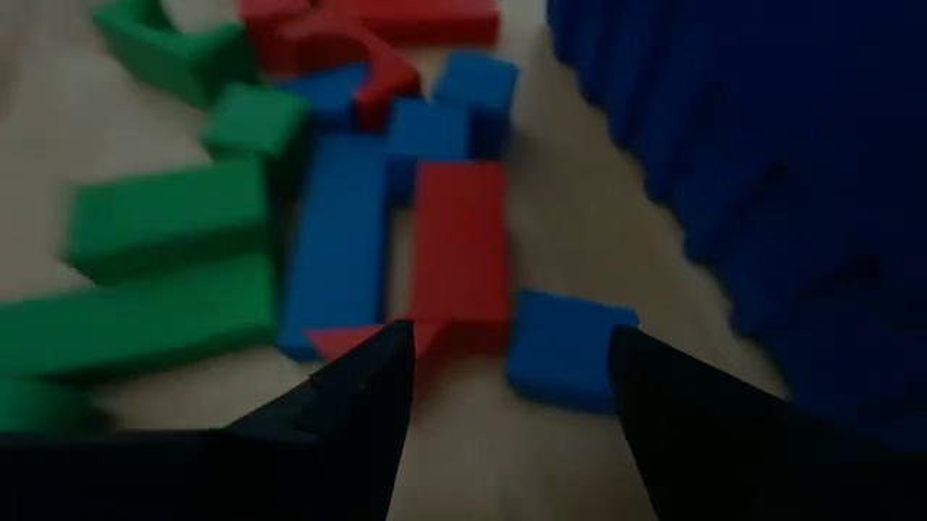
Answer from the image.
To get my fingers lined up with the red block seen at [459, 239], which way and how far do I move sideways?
Left by 1.3 centimeters
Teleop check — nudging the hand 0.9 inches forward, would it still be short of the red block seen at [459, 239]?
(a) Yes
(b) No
(a)
